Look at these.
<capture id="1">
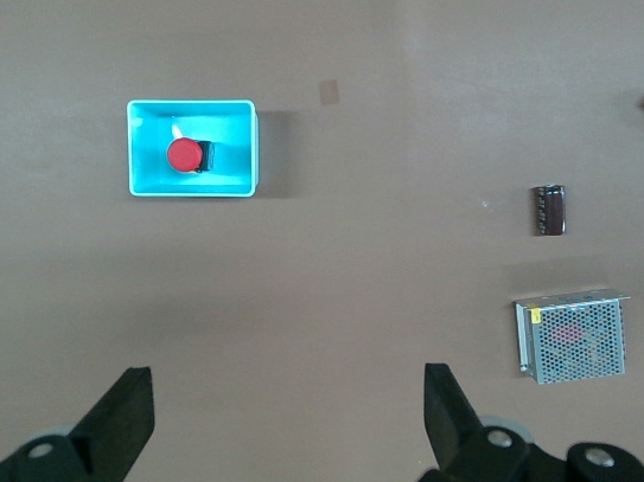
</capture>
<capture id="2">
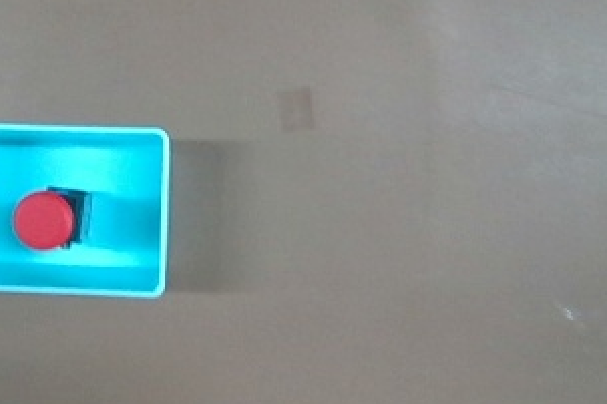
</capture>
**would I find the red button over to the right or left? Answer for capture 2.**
left

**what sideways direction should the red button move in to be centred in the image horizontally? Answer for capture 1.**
right

